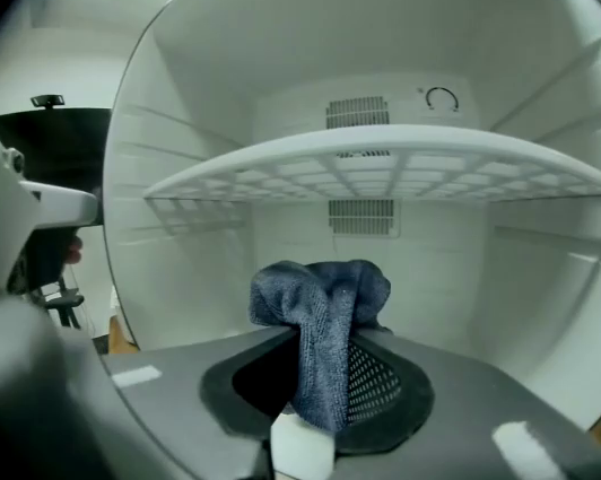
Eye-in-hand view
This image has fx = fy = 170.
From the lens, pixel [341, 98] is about 20.3 centimetres away.
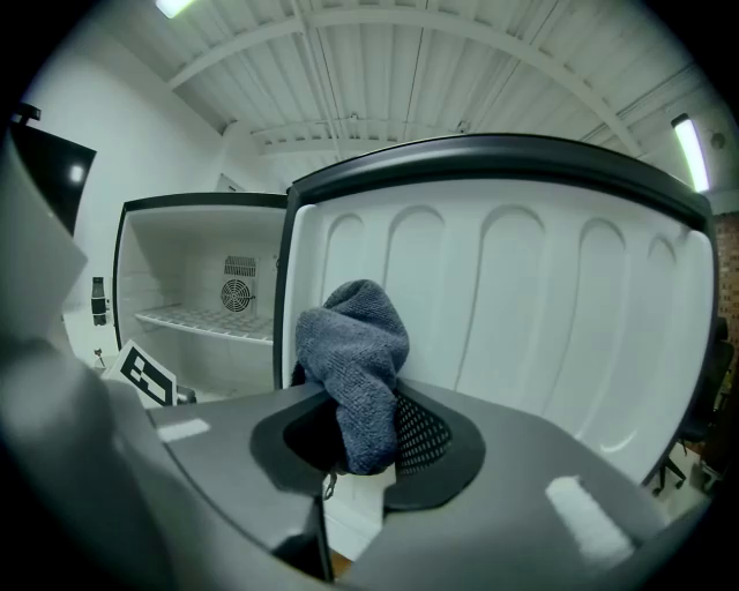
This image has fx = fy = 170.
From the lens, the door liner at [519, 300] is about 8.1 centimetres away.
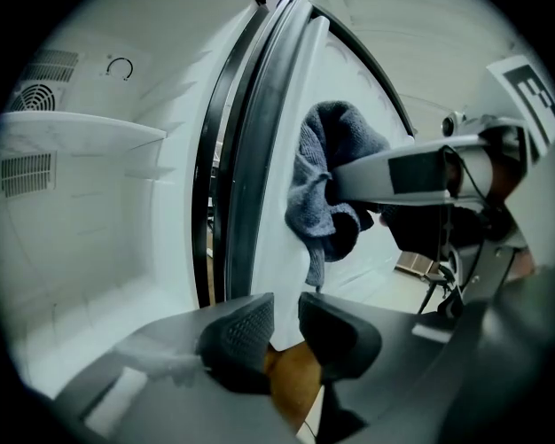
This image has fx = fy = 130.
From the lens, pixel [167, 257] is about 12.2 centimetres away.
